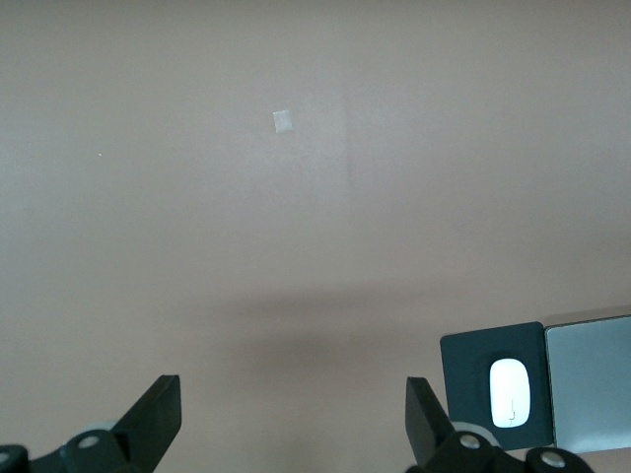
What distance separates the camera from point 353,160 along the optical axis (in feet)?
1.86

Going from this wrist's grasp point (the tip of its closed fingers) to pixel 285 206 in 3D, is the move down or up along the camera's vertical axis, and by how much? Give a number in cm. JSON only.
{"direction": "up", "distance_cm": 11.4}

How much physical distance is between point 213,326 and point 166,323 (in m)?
0.07

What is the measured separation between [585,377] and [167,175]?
2.341 feet

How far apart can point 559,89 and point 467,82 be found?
0.444ft

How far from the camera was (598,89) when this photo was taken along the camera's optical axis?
55.4 cm

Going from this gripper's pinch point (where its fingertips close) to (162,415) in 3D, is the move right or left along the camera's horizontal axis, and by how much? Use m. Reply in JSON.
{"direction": "left", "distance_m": 0.045}

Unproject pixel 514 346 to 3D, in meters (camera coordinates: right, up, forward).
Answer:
(0.305, -0.165, 0.592)

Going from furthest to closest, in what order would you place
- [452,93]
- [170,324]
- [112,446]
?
[170,324] → [452,93] → [112,446]

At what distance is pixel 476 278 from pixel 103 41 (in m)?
0.66

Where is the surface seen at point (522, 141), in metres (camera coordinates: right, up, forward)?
(0.302, 0.148, 0.564)

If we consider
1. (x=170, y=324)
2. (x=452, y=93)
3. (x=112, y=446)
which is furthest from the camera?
(x=170, y=324)

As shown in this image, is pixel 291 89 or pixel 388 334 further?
pixel 388 334

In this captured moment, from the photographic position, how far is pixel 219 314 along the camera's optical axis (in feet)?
1.94

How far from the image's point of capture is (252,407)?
23.86 inches

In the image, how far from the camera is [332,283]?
58.7cm

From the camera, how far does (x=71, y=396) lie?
1.987ft

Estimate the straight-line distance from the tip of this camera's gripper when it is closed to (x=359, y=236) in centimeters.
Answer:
42.7

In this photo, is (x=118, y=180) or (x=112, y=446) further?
(x=118, y=180)

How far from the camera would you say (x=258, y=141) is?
1.856ft

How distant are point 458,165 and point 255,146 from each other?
0.996 ft

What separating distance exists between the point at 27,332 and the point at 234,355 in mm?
328

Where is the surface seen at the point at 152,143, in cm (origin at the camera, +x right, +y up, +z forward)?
(-24.8, 14.5, 56.6)

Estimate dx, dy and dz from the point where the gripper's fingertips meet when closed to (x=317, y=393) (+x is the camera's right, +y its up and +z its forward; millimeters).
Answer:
(9, -180, 439)

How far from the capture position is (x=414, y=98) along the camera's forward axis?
557mm

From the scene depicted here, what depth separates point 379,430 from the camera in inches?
23.95
